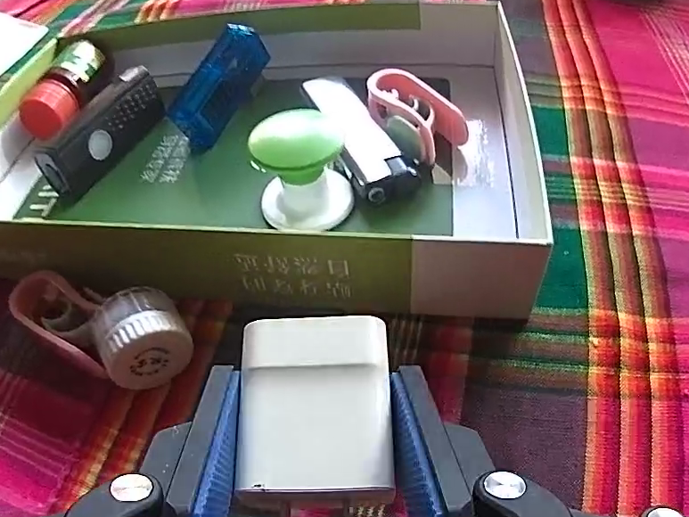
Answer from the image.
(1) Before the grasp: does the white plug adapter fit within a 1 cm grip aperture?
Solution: no
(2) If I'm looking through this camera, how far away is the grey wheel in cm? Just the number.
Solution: 14.8
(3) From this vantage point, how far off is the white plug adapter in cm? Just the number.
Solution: 10.9
